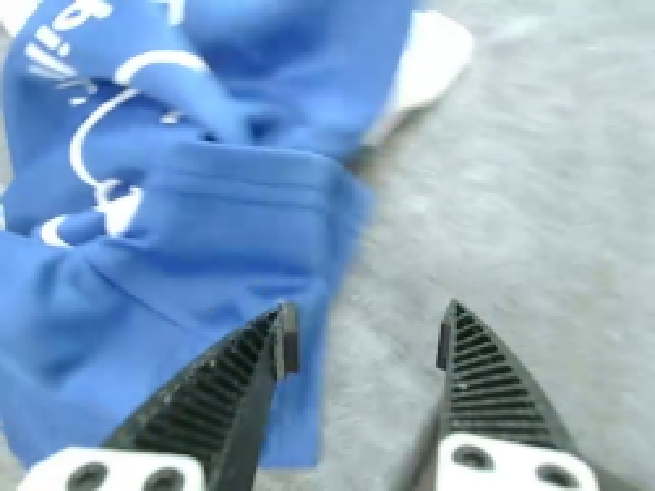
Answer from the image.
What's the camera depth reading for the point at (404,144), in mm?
It's roughly 202 mm from the lens.
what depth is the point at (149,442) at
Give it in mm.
Around 80 mm.
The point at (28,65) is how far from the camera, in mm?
Depth: 172 mm.
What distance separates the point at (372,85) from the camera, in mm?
I'd say 177 mm.
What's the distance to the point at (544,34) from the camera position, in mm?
That's 201 mm.
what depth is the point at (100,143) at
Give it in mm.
Around 178 mm.
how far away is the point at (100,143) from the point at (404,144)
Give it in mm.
Close to 123 mm.
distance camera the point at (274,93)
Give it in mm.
It's about 186 mm away.
